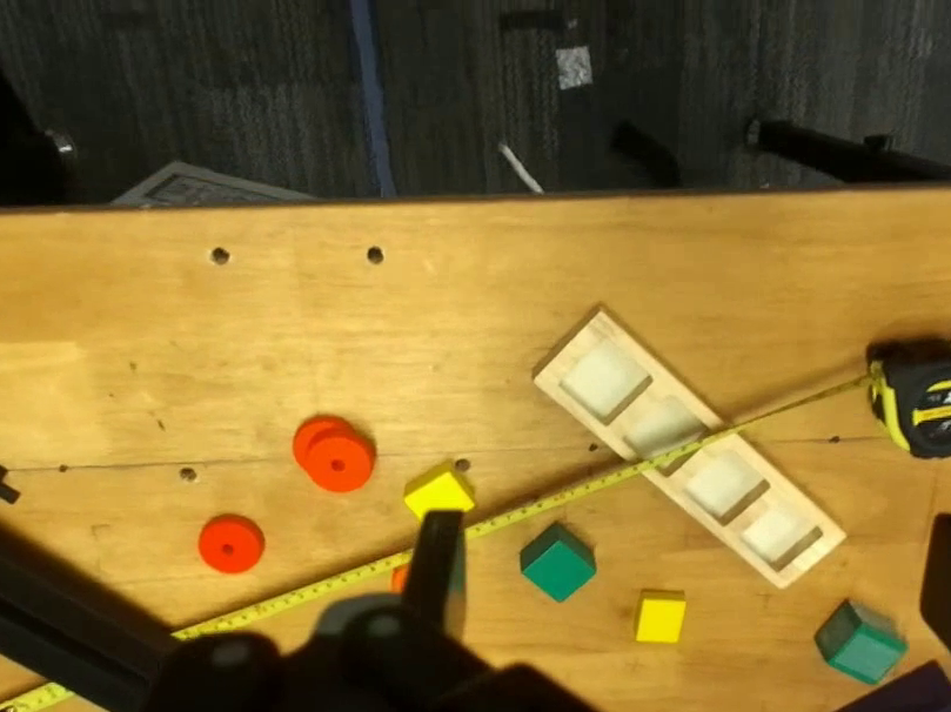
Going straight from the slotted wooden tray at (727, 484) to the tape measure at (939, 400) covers 0.125 metres.
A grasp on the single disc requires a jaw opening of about 0.039 metres.
